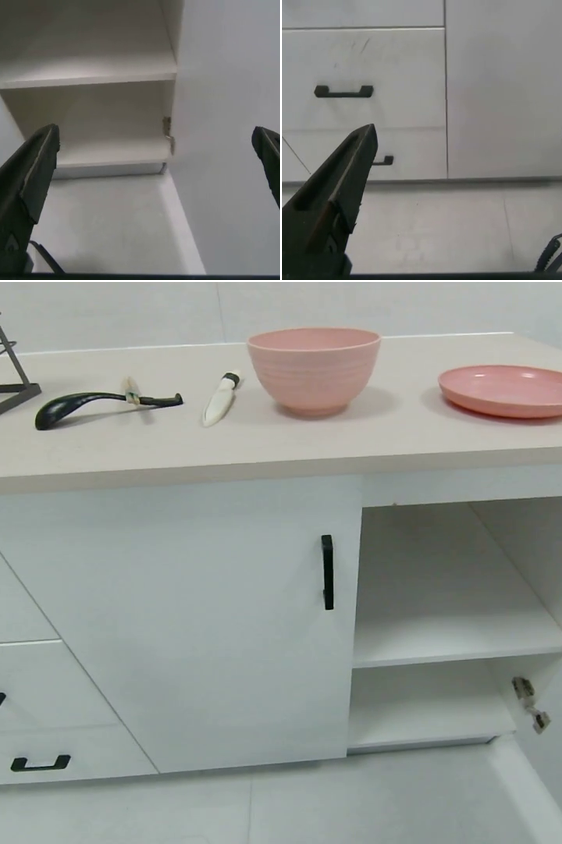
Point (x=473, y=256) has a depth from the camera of 66.7 centimeters.
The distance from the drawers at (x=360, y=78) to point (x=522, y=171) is 47.6 centimeters.
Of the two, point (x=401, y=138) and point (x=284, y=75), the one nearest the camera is point (x=284, y=75).
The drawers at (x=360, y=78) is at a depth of 46.0 centimeters.
